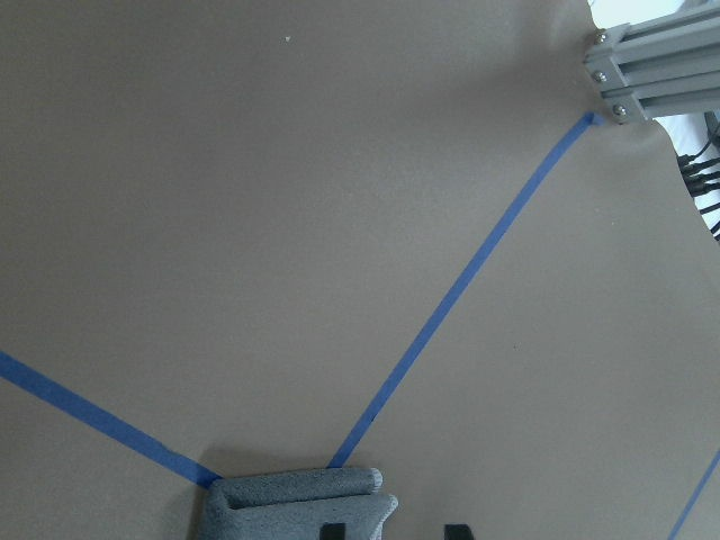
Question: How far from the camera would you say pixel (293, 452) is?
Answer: 32.4 cm

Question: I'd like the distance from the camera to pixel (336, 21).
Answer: 29.4 cm

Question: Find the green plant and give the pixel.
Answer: I can't answer that: there isn't a green plant in the photo.

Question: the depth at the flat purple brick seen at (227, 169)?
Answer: There isn't a flat purple brick in this view.

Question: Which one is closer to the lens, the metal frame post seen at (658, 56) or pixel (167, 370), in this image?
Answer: pixel (167, 370)

